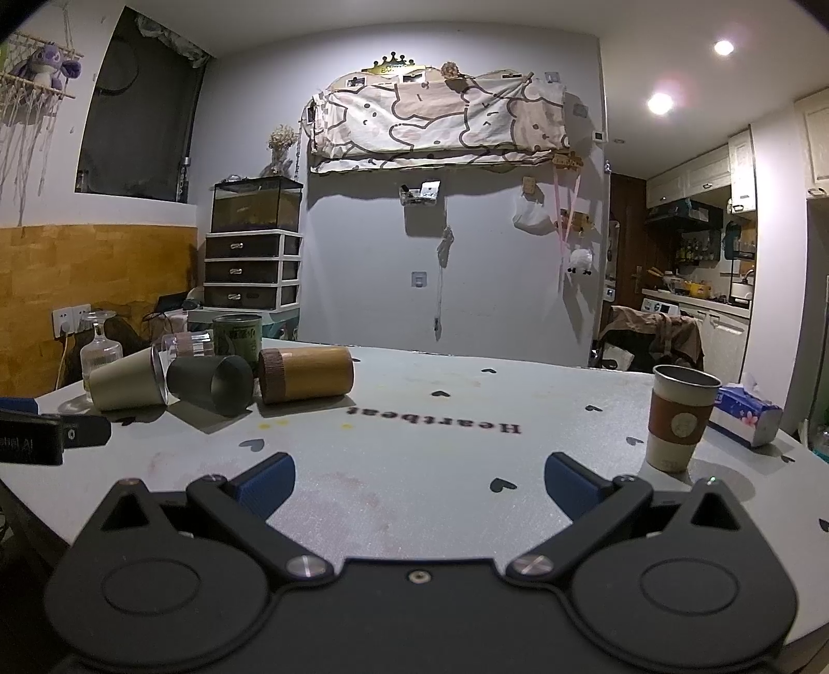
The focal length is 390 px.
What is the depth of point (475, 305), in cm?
134.9
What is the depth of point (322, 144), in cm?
123.5
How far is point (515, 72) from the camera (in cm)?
111.2
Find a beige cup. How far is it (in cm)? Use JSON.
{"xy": [127, 383], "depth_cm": 37.3}
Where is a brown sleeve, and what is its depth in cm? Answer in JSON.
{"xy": [679, 417], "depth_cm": 32.0}
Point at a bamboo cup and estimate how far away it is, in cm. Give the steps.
Pixel: (305, 381)
Edge pixels: (305, 347), (307, 400)
Apparent size = √((307 − 305)² + (400 − 347)²) = 53 px
Physical size ≈ 6.9 cm
Distance from the camera = focal length × physical size / apparent size = 390 × 6.9 / 53 = 50.8 cm
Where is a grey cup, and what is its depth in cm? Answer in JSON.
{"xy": [210, 383], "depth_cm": 38.3}
